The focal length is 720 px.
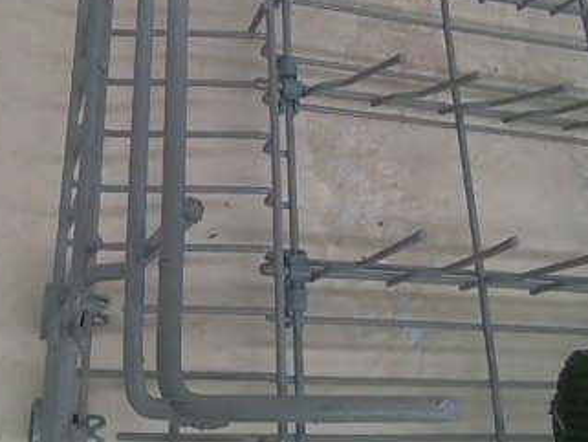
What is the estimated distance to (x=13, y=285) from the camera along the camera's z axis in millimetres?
345

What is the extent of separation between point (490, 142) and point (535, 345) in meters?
0.128

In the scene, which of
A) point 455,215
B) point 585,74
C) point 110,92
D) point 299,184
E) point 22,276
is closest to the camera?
point 22,276

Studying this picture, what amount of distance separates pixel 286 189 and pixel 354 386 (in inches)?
4.42

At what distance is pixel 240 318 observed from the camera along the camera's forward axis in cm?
38.4

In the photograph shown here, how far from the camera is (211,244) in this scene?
0.385m

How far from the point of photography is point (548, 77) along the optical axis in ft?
1.689

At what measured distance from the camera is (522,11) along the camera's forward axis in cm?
52.5

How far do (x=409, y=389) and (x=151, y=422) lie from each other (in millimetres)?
143

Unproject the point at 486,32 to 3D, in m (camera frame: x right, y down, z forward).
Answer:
(0.132, -0.131, 0.504)

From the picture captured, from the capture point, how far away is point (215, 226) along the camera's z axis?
39.2 centimetres

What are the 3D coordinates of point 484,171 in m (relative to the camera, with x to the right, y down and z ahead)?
(0.120, -0.033, 0.473)

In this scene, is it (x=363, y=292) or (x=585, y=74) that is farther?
(x=585, y=74)

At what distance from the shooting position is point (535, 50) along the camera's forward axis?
20.39 inches

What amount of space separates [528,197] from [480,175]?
0.035 meters

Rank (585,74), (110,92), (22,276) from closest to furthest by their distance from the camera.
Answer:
(22,276) → (110,92) → (585,74)

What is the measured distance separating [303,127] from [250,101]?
36mm

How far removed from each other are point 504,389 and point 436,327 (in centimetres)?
5.2

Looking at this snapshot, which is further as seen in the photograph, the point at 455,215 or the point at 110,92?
the point at 455,215

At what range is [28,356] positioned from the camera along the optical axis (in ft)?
1.114

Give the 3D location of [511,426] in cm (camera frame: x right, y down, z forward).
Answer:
(11.9, 11.3, 42.9)

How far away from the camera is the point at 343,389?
1.296 ft

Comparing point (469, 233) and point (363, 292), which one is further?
point (469, 233)
